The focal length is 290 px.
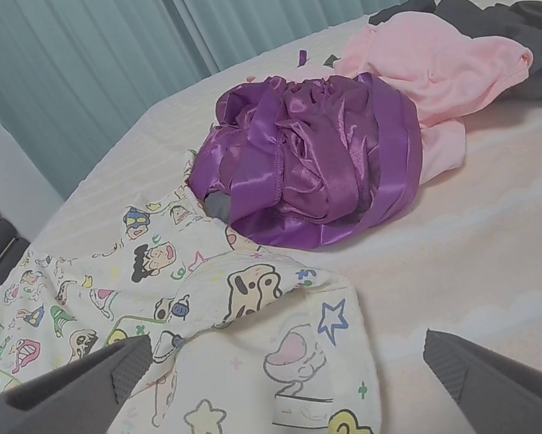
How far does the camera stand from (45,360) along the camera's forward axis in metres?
0.229

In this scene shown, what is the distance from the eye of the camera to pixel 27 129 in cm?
160.1

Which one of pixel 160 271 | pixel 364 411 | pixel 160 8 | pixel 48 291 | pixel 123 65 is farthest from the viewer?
pixel 123 65

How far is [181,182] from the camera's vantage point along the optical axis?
1.313ft

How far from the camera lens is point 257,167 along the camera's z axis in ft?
0.724

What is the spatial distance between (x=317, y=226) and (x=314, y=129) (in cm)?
7.1

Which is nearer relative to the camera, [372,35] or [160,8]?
[372,35]

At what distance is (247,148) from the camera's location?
0.247 m

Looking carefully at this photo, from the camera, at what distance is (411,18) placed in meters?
0.262

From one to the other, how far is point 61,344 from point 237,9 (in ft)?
4.801

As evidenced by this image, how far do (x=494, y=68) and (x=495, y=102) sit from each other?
2.84 inches

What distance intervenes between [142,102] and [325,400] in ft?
5.839

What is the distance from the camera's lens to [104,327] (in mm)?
237

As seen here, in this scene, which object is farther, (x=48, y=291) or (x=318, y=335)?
(x=48, y=291)

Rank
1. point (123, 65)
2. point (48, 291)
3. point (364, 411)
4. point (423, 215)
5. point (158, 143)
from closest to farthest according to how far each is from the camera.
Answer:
point (364, 411) → point (423, 215) → point (48, 291) → point (158, 143) → point (123, 65)

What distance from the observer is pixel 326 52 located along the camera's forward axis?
0.618 m

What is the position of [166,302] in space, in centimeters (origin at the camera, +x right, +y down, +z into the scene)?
(-8.2, 6.7, 21.7)

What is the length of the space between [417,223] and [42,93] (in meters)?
2.159

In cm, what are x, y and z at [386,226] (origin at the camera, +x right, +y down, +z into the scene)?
(8.4, 0.7, 20.1)

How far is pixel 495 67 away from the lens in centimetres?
18.2

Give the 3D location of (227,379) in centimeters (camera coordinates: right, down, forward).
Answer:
(-2.7, 9.7, 16.1)

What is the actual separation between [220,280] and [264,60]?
87.3cm

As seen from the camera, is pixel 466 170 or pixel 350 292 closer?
pixel 350 292
